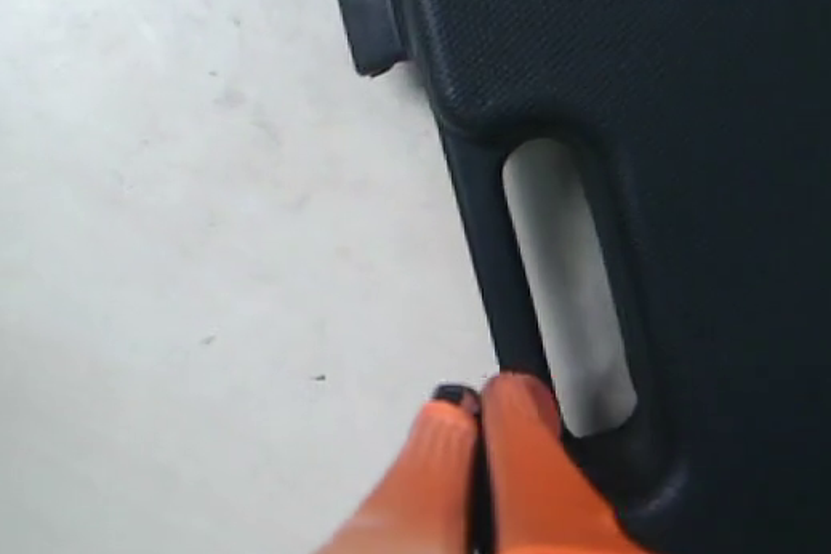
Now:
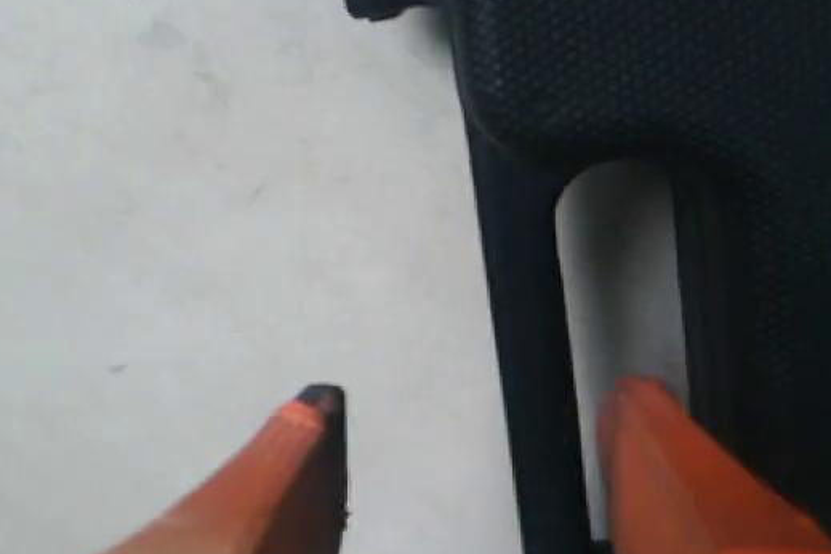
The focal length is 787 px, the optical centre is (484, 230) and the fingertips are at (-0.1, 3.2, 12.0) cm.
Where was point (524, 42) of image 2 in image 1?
[464, 63]
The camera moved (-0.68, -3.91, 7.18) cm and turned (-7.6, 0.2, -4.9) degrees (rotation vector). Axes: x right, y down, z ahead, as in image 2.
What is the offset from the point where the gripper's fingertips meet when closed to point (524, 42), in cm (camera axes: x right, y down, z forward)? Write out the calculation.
In image 1: (464, 63)
Lens distortion: small
Corrected for the turn = (464, 63) rotated by (7.6, -0.2, 4.9) degrees = (480, -51)
Disparity in y = -51 - 42 = -93 px
Pixels from centre = -51 - 230 = -281 px
Depth = (focal length * move down - pixels from centre * move ahead) / disparity = (787 * (-3.91) - (-281) * 7.18) / (-93) = (-3077.17 - (-2017.58)) / (-93) = -1059.59 / (-93) = 11.4 cm
Right of the camera = (x - centre x) * depth / focal length = (524 - 484) * 11.4 / 787 = 0.6 cm
Down from the camera = (y - centre y) * depth / focal length = (42 - 230) * 11.4 / 787 = -2.7 cm
Offset = (right, down, depth) - fingertips = (0.6, -2.7, 11.4) - (-0.1, 3.2, 12.0) = (0.7, -5.9, -0.6) cm
Between the fingers? no
